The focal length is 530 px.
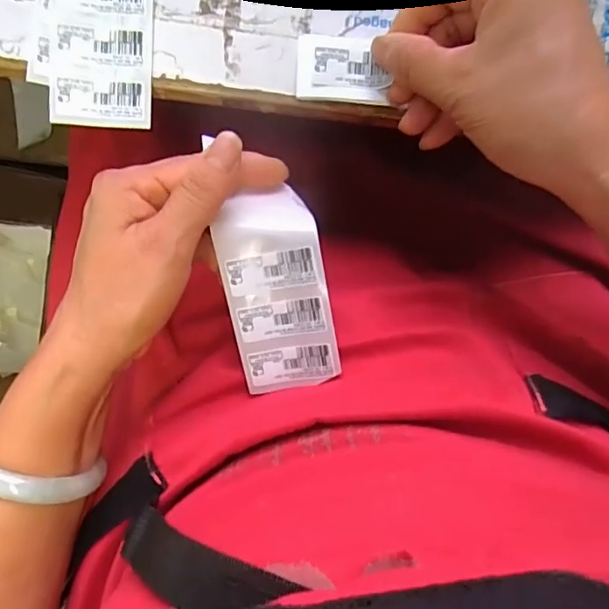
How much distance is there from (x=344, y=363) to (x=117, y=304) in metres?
0.118

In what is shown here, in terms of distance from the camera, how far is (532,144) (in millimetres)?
214

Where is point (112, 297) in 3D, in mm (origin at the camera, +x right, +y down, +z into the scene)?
(-83, -3, 229)

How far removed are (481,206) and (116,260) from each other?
0.264 metres

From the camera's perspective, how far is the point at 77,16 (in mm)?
269

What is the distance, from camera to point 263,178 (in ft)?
0.904

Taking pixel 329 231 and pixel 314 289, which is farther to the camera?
pixel 329 231

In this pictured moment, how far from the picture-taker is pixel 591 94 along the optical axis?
20.6cm

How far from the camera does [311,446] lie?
0.244 m

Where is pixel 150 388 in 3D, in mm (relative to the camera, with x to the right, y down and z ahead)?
(-94, 51, 323)

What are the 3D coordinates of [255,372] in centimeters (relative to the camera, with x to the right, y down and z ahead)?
(-2.6, 3.6, 28.1)

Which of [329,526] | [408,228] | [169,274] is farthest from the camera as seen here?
[408,228]

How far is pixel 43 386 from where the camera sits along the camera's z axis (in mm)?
234

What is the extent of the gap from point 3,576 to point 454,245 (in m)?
0.337

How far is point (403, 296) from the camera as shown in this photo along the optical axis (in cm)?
32.6

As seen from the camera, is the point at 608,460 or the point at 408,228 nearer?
the point at 608,460

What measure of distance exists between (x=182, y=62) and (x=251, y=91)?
0.038m

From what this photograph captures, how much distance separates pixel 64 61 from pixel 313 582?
0.882 feet

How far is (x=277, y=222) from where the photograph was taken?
0.861ft

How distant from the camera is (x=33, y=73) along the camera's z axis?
0.269m

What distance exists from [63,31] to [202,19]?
70mm

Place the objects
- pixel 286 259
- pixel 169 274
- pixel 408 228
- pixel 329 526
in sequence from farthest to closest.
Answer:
pixel 408 228, pixel 286 259, pixel 169 274, pixel 329 526

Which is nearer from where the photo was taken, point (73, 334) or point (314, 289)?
point (73, 334)
